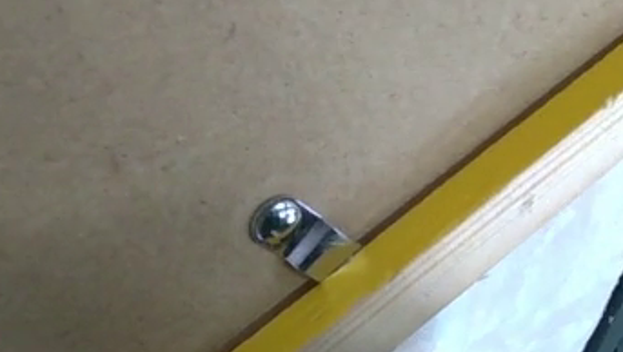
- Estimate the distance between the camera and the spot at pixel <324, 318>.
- Depth: 118 millimetres.
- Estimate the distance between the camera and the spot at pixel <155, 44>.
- Depth: 91 millimetres.
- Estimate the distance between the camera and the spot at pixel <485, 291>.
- Depth: 160 millimetres.
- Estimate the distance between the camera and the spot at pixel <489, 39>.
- Depth: 115 millimetres.
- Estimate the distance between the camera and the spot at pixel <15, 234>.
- Depth: 95 millimetres.
